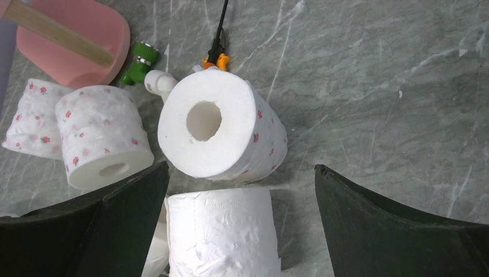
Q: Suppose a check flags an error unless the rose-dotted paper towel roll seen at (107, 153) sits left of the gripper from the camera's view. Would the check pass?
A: yes
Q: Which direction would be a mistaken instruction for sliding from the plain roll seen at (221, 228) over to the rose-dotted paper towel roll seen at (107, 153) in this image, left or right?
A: right
